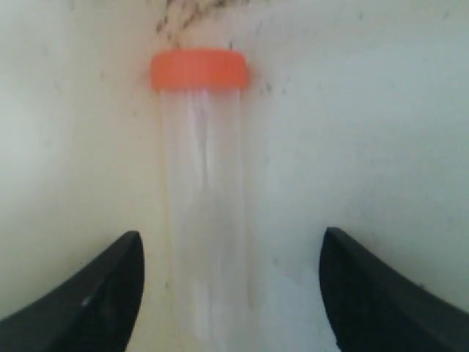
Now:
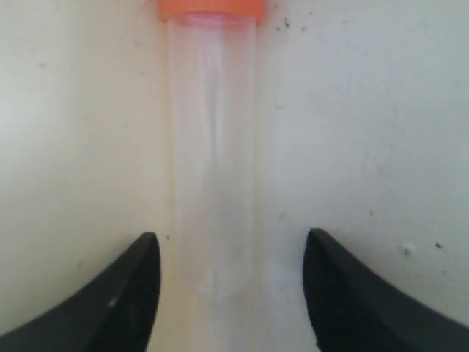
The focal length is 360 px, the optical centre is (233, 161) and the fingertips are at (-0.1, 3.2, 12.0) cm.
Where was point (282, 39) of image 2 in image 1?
[264, 99]
